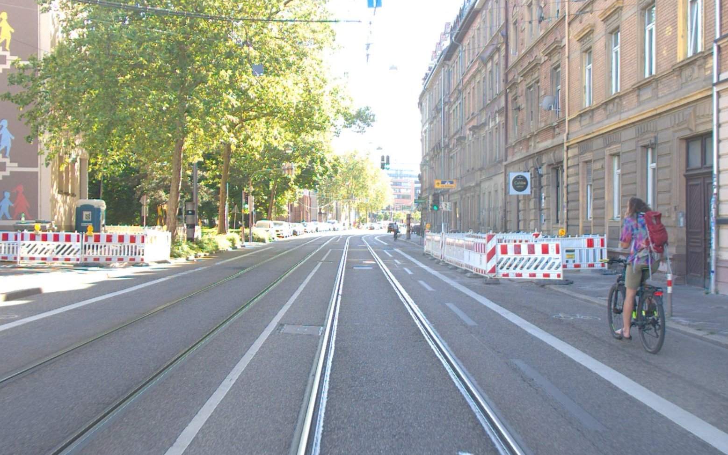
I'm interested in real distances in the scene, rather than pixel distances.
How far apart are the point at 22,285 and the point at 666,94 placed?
15867 millimetres

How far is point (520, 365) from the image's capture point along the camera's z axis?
8014mm

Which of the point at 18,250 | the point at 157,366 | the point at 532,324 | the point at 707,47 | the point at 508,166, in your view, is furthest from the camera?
the point at 508,166

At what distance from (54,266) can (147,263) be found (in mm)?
3078

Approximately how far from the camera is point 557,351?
8843 mm

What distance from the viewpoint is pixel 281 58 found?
101 ft

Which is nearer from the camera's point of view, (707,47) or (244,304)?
(244,304)

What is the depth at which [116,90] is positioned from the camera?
78.2 feet

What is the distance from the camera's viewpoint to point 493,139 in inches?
1629

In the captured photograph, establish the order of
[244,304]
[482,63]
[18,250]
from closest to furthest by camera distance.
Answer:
1. [244,304]
2. [18,250]
3. [482,63]

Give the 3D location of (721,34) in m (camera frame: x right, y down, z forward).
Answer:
(7.54, -3.88, 15.89)

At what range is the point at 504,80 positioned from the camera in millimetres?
37718

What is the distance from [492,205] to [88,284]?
2748cm

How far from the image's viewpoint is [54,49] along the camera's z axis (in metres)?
29.6

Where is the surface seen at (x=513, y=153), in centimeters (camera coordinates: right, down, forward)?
(727, -343, 3671)

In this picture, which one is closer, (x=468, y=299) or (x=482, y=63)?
(x=468, y=299)

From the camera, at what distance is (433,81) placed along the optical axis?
72.2 metres

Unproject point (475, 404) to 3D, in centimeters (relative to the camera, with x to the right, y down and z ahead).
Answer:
(94, 143, 642)

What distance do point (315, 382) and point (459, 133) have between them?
159 feet

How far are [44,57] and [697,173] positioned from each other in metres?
26.0

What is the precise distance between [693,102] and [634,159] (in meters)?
3.77

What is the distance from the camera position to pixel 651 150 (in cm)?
2041

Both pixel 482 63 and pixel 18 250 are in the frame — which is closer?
pixel 18 250
